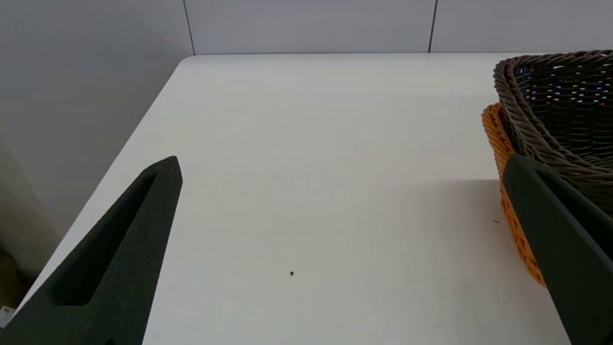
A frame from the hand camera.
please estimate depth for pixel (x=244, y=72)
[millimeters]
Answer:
675 millimeters
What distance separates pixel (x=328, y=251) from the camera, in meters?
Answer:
0.382 meters
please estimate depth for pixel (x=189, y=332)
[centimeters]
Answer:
32.2 centimeters
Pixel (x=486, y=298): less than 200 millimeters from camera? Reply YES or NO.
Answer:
NO
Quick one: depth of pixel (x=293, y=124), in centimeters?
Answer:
55.0 centimeters
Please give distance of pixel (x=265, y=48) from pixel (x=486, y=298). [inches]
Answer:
21.3 inches
